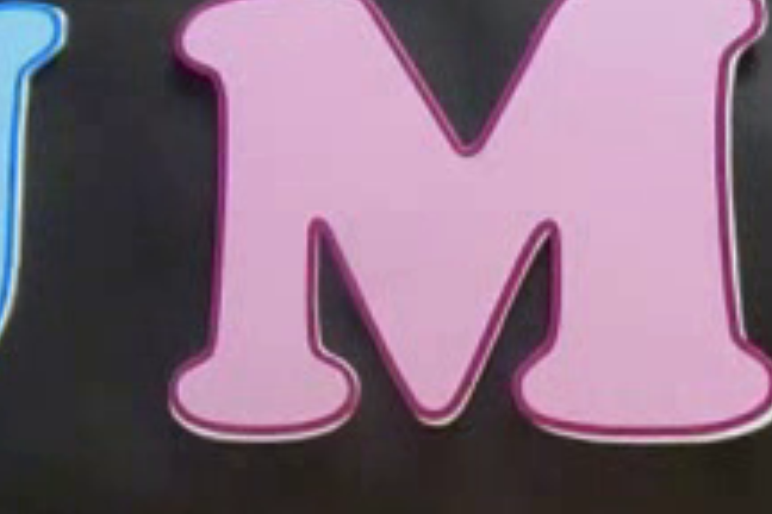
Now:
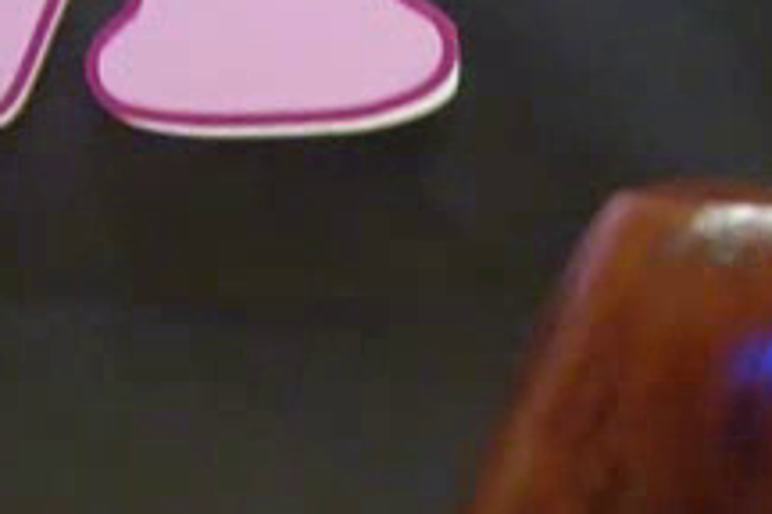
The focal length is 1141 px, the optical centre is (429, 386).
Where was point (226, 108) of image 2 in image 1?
[615, 422]
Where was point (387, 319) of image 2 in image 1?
out of view
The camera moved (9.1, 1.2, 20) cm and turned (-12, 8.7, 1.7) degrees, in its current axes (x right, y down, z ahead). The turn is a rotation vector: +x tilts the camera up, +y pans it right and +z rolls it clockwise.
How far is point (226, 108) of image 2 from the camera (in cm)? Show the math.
Same point in image 1: (615, 422)
Lens distortion: too large to triangulate
Depth: about 45.4 cm
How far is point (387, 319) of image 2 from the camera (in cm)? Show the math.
Same point in image 1: out of view, so can't triangulate
Depth: about 48.5 cm
